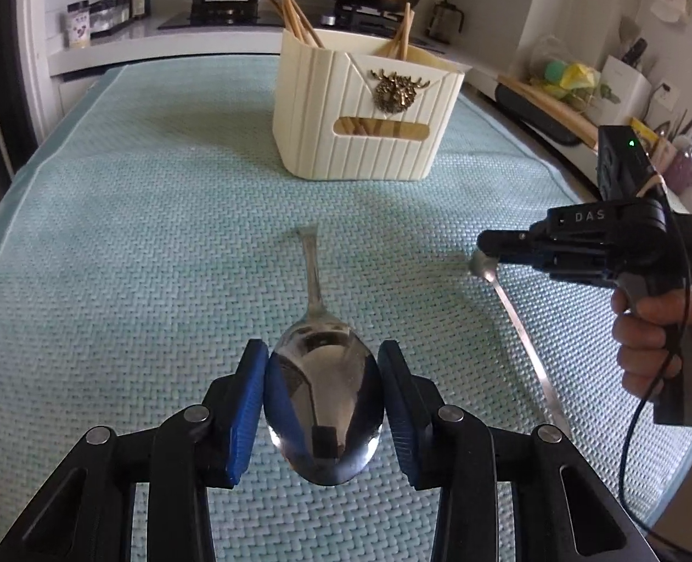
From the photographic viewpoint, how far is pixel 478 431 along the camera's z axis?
73 mm

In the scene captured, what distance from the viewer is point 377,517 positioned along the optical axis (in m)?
0.136

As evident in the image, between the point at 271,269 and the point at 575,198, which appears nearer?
the point at 271,269

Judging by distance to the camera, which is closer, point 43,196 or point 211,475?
point 211,475

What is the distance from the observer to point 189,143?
310 mm

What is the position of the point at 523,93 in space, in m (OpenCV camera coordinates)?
(0.400, -0.402, 0.589)

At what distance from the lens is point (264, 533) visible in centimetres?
12.1

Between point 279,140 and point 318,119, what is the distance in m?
0.079

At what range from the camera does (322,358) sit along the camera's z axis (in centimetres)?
10.5

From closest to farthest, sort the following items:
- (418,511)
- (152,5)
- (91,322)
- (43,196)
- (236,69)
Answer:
(418,511), (91,322), (43,196), (236,69), (152,5)

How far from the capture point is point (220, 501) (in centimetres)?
12.7

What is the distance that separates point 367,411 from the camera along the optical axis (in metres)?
0.099

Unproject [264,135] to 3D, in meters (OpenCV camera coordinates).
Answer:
(-0.090, -0.162, 0.348)

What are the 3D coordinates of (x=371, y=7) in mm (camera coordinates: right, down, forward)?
(89, -756, 720)

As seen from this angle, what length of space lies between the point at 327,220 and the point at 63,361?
221 millimetres

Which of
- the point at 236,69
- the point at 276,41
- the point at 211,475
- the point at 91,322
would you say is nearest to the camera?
the point at 211,475

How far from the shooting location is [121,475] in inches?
2.20

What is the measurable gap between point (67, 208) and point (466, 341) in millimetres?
342

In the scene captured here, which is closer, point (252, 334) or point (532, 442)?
point (532, 442)

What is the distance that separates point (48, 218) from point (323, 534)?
31.2 cm

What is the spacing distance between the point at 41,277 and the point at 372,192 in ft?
0.960

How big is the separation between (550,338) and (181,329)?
0.883ft

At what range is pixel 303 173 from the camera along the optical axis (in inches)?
11.67
